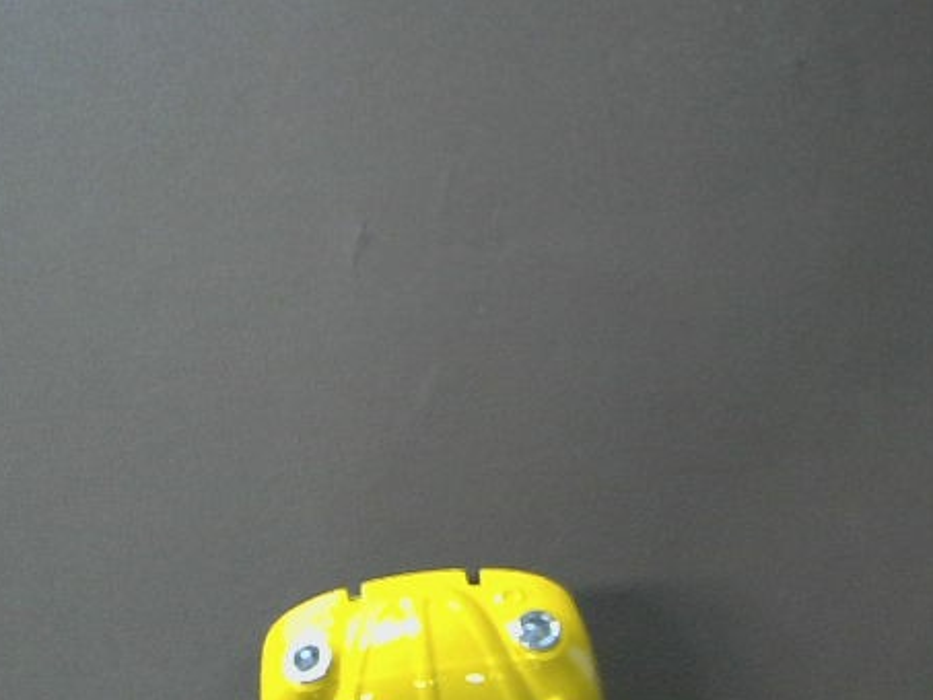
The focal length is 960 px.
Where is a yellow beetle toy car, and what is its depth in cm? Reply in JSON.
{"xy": [433, 661], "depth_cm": 12.8}
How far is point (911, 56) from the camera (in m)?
0.184
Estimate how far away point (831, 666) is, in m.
0.169
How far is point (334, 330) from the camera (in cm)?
18.3
